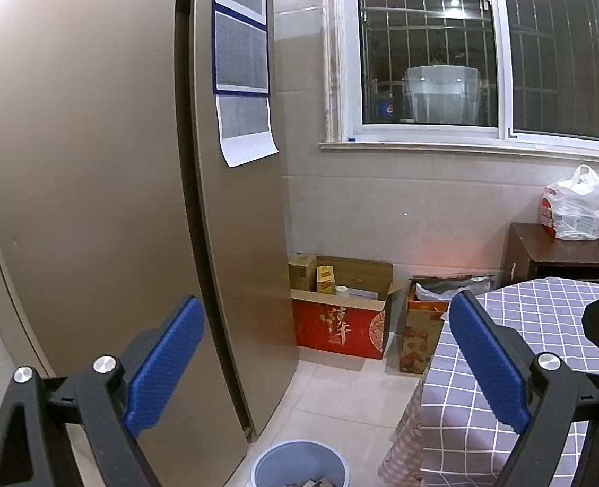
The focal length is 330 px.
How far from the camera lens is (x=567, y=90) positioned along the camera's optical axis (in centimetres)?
94.2

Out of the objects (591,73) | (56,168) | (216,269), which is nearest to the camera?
(56,168)

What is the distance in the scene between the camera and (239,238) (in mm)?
876

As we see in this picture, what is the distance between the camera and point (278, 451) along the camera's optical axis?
779 millimetres

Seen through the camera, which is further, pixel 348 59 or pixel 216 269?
pixel 348 59

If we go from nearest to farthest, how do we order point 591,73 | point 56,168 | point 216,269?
point 56,168
point 216,269
point 591,73

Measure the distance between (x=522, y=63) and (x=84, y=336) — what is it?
168.2cm

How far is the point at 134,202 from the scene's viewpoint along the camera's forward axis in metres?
0.527

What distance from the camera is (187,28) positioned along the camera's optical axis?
57.7cm

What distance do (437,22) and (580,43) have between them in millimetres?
704

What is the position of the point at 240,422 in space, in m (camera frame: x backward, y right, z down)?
(-0.993, -0.211, 0.617)

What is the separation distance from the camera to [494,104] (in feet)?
3.797

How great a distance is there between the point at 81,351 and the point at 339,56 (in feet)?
4.417

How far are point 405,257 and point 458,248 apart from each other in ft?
0.800

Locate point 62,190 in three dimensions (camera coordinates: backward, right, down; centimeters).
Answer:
(-38.5, -35.3, -6.5)

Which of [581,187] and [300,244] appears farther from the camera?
[300,244]

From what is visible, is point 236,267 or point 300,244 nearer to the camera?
point 236,267

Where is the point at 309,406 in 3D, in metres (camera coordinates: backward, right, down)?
(-1.203, 0.028, 0.660)

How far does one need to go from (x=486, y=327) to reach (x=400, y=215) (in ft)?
4.354

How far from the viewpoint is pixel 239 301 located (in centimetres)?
89.4

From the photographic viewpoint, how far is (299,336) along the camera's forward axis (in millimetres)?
1522

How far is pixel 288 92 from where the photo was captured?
1.350 meters

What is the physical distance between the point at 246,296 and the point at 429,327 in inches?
28.49
